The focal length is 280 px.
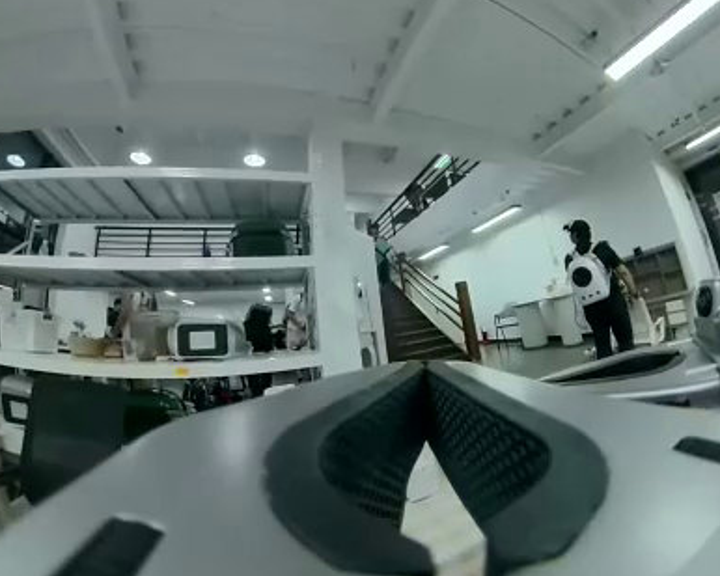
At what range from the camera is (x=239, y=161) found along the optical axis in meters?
2.755

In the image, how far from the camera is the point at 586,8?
87.2 cm

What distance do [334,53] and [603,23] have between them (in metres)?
2.002

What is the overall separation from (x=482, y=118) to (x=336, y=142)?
4.845 feet

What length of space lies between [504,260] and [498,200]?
1050 mm

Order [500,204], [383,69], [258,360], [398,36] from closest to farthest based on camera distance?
[258,360]
[398,36]
[383,69]
[500,204]

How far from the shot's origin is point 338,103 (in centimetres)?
194.5

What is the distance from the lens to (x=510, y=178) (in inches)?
133.34

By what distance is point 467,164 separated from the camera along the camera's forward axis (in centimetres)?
376.9

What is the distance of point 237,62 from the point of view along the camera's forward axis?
1.518 m

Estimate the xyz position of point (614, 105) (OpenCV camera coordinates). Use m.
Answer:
(2.447, -1.711, 1.640)

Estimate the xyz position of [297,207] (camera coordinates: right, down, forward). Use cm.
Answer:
(-38.4, -46.6, 164.8)

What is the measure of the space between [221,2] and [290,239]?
145.1cm

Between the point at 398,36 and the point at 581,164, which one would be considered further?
the point at 581,164

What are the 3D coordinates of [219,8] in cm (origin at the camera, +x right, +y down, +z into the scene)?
(-92.7, -152.5, 110.0)

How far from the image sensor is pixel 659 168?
206.6cm

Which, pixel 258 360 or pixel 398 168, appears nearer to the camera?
pixel 258 360

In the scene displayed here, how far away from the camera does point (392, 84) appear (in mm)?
1612

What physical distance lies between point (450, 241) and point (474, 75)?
387.1 centimetres

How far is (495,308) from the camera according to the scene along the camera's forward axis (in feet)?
15.213

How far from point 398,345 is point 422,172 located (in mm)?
2960

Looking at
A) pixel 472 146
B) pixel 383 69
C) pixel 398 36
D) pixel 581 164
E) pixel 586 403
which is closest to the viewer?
pixel 586 403

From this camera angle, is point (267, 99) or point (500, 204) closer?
point (267, 99)
